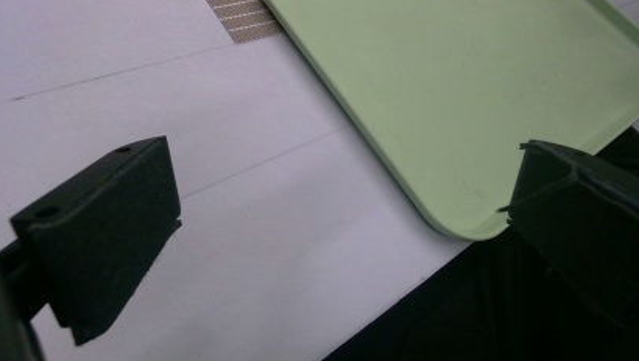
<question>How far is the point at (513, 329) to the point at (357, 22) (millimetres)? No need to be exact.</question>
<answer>244 mm</answer>
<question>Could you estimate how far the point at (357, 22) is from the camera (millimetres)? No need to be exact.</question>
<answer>275 mm</answer>
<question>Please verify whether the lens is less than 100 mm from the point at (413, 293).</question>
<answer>No</answer>
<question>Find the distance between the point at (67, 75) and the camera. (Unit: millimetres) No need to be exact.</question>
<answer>193 mm</answer>
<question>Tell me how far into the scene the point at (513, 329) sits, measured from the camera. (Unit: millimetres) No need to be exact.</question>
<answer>194 mm</answer>
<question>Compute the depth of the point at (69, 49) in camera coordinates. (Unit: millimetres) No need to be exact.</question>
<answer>201 mm</answer>
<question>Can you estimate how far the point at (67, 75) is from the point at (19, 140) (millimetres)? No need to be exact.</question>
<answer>47 mm</answer>
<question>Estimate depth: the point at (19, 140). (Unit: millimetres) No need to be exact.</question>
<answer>170 mm</answer>
